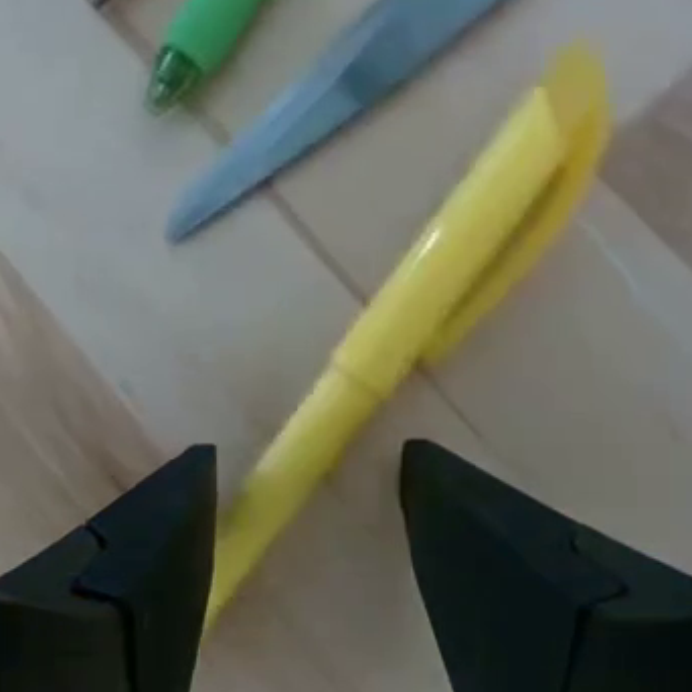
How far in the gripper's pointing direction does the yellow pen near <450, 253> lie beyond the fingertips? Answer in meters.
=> around 0.009 m
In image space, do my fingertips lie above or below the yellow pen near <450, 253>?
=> below
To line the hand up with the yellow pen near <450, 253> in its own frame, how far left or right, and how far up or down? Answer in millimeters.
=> 22 mm right and 35 mm up
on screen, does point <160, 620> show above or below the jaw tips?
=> below
